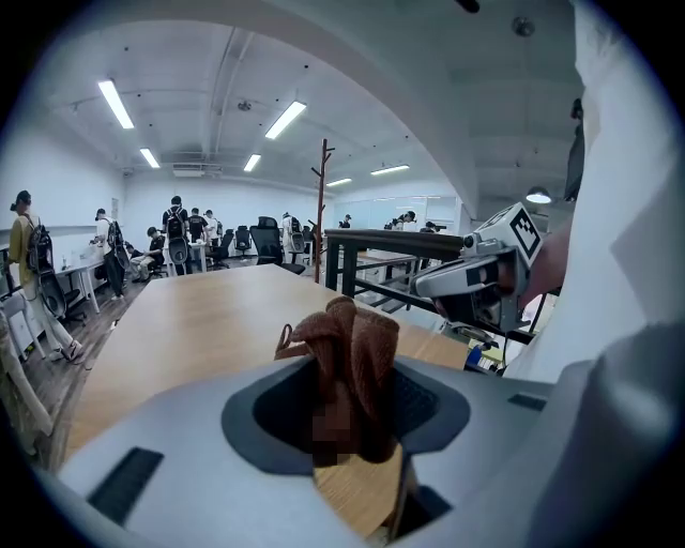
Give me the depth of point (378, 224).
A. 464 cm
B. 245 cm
A
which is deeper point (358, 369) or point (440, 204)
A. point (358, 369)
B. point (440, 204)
B
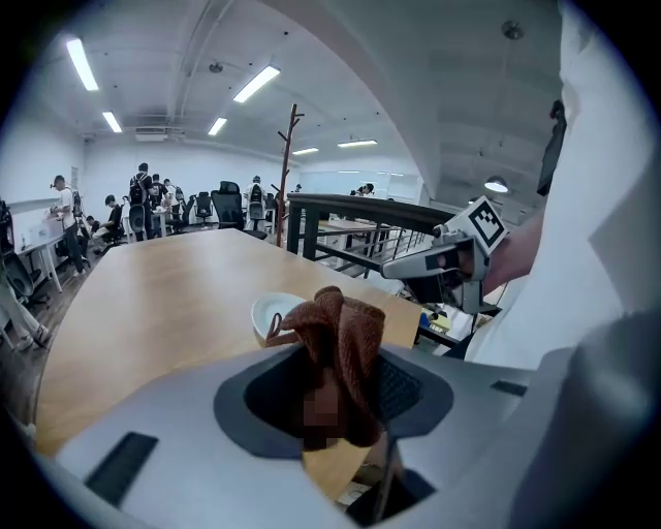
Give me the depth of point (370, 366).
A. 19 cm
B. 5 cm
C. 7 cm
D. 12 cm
C
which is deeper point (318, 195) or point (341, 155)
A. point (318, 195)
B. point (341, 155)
B
